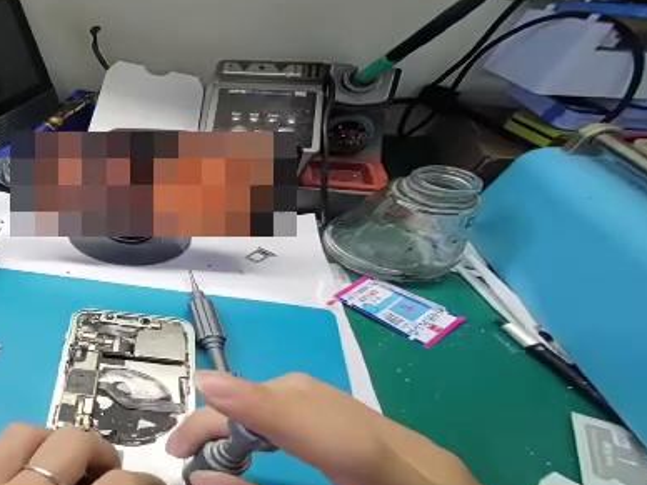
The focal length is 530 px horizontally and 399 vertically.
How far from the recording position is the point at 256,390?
155 mm

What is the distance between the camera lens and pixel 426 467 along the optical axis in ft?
0.596

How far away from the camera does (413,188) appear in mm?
386

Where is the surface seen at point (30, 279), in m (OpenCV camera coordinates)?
(-0.167, 0.029, 0.308)

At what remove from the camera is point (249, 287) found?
0.367 meters

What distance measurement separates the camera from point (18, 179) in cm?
33.4

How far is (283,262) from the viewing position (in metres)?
0.402

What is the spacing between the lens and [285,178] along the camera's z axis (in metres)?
0.429

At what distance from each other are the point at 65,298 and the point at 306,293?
15.1 centimetres

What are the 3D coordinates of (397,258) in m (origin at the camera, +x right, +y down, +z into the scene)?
(0.045, 0.014, 0.433)

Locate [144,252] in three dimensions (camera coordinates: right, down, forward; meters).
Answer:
(-0.107, 0.006, 0.364)

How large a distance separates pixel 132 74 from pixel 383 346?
1.077 ft

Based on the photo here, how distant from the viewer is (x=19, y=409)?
0.233 metres

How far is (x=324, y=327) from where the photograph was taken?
359 mm
